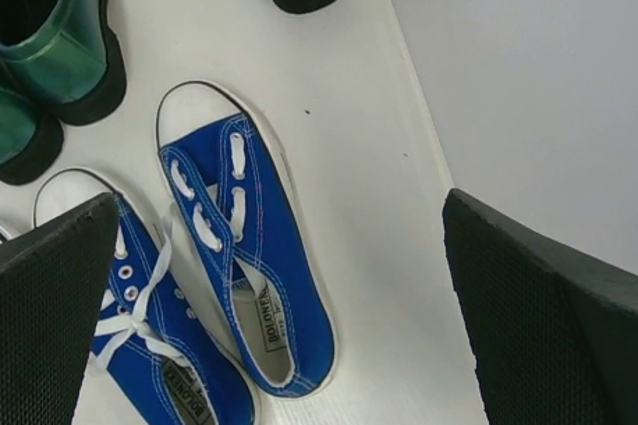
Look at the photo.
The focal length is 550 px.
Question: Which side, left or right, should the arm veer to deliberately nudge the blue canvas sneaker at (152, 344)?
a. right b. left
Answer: b

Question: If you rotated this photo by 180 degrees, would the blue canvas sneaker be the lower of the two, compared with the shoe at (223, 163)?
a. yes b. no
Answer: b

